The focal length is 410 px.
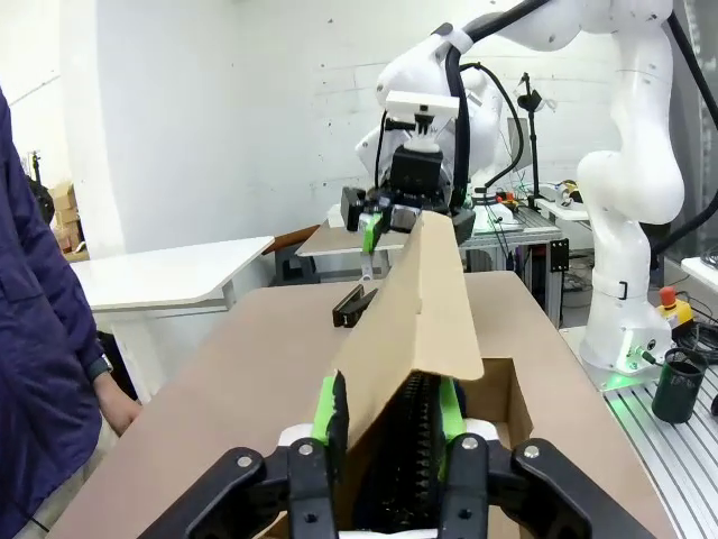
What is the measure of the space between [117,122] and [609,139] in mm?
3539

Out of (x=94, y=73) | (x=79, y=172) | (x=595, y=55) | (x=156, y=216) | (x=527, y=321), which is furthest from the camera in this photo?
(x=595, y=55)

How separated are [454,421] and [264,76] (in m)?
3.311

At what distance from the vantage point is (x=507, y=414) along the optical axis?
17.81 inches

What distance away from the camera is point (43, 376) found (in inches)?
15.20

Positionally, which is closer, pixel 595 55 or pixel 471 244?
pixel 471 244

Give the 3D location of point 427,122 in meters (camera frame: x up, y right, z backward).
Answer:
(0.164, 0.074, -0.413)

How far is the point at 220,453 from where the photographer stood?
0.407 m

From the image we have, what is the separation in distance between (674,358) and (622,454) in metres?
0.333

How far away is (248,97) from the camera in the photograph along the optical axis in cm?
295.6

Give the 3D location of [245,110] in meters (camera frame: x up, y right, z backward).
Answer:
(1.322, -0.912, -2.997)

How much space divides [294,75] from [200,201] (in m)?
1.302

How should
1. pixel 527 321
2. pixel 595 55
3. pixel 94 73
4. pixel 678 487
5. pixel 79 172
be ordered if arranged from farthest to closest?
1. pixel 595 55
2. pixel 79 172
3. pixel 94 73
4. pixel 527 321
5. pixel 678 487

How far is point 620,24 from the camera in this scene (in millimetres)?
423

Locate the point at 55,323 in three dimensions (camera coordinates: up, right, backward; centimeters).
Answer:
(-6.4, -40.0, -43.0)

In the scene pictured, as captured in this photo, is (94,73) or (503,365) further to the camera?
(94,73)

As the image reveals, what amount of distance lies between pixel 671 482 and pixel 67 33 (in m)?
2.468

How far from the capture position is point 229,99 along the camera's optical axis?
2.781 meters

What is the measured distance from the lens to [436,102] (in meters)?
0.394

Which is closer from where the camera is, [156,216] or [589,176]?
[589,176]

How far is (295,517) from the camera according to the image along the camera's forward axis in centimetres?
8.0

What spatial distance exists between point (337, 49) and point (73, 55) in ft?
6.553

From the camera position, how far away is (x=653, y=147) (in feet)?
1.531
